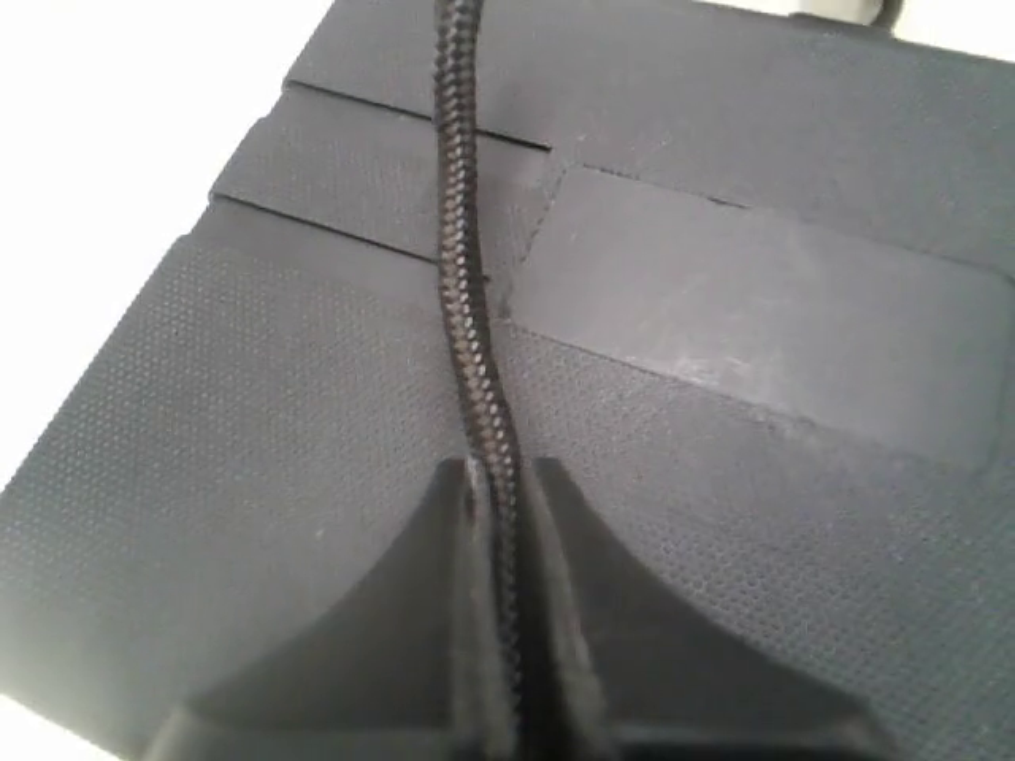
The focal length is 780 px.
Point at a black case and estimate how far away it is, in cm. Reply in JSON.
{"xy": [240, 397], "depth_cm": 16.2}
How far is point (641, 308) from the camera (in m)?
0.161
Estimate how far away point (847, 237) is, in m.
0.163
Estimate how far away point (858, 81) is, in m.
0.179
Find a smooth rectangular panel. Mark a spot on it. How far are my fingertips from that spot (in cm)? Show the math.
Where the fingertips would meet: pixel (515, 553), depth ≈ 12.0 cm
Smooth rectangular panel: pixel (746, 309), depth ≈ 15.8 cm
Ahead = object depth - fingertip depth = 15.8 - 12.0 = 3.8 cm
Right of the fingertips ≈ 4.7 cm
Down from the fingertips ≈ -3.9 cm
Straight-line distance = √(ahead² + right² + down²) = √(3.8² + 4.7² + (-3.9)²) = 7.2 cm
